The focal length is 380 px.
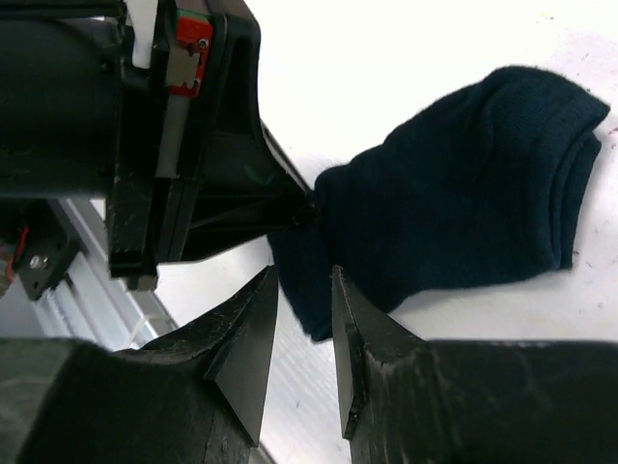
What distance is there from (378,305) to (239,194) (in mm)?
83

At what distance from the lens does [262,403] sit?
114mm

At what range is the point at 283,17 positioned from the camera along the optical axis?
0.256 meters

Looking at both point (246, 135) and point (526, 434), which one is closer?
point (526, 434)

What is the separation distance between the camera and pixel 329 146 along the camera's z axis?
219 millimetres

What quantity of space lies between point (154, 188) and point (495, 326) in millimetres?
146

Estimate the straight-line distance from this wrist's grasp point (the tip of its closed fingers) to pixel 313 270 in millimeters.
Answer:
45

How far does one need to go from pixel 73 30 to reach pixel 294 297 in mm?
142

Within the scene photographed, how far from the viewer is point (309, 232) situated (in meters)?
0.198

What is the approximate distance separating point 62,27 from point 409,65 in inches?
6.37

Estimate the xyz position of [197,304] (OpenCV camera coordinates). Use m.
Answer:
(-0.077, 0.048, 0.245)

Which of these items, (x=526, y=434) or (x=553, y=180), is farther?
(x=553, y=180)

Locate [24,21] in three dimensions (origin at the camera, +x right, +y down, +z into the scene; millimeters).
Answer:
(-73, -52, 94)

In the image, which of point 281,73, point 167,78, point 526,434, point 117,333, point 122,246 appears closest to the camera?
point 526,434

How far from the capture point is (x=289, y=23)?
0.252m

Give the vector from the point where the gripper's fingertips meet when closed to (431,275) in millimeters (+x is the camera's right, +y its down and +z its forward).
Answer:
(57, 2, 22)

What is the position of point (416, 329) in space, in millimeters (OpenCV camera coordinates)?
(47, 46, 177)

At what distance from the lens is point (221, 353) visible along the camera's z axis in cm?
7.1

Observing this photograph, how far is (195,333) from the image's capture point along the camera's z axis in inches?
3.30

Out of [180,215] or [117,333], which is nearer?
[180,215]

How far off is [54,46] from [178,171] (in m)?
0.043

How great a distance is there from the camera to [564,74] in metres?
0.167

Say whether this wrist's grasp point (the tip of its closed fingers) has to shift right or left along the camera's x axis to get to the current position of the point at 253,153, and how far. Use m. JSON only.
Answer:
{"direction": "left", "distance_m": 0.018}

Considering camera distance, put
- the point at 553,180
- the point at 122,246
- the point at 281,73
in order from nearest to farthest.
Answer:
the point at 122,246 → the point at 553,180 → the point at 281,73

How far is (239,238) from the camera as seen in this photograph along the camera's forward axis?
0.175 m

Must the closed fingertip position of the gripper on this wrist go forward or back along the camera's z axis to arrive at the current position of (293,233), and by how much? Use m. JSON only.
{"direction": "forward", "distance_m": 0.050}

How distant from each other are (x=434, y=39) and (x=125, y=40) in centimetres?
16.5
